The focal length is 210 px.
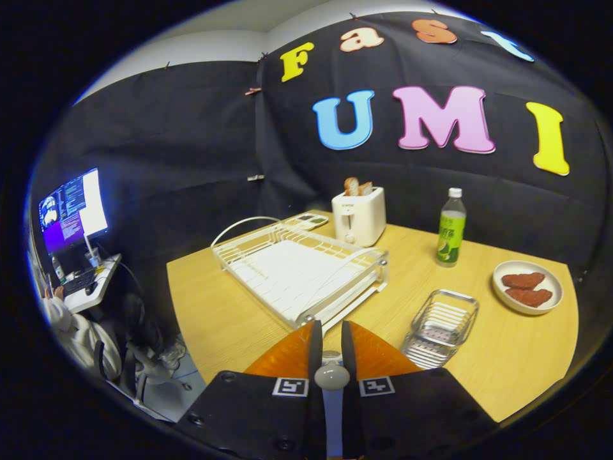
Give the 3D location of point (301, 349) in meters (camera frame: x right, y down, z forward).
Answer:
(-0.005, 0.074, 0.096)

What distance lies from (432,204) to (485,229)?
21.4 cm

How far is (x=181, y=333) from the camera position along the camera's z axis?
30.7 centimetres

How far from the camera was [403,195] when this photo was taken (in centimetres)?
67.6

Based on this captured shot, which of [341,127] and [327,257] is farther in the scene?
[341,127]

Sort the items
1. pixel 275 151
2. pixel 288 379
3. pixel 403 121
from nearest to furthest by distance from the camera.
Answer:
pixel 288 379, pixel 403 121, pixel 275 151

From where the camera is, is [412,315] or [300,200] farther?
[300,200]

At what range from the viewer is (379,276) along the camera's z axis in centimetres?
39.6

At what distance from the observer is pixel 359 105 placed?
65.0 centimetres

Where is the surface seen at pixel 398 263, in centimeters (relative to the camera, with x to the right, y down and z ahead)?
(22.0, 9.3, 46.5)

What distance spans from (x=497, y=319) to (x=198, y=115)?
4.398 feet

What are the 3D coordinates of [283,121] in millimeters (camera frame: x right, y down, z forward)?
(-134, -631, 932)

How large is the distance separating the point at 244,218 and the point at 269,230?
1.703ft

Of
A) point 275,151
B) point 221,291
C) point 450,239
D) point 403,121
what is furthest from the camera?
point 275,151

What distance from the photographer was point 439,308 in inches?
10.93

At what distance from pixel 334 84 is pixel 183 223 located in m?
1.002

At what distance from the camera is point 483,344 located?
174mm

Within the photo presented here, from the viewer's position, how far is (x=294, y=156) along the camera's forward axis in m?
0.969

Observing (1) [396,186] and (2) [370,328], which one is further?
(1) [396,186]

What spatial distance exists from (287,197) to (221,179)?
0.369m

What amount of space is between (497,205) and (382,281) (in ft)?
1.610

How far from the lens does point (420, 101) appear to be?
0.495 metres

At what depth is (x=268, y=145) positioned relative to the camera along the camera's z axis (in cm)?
101.6
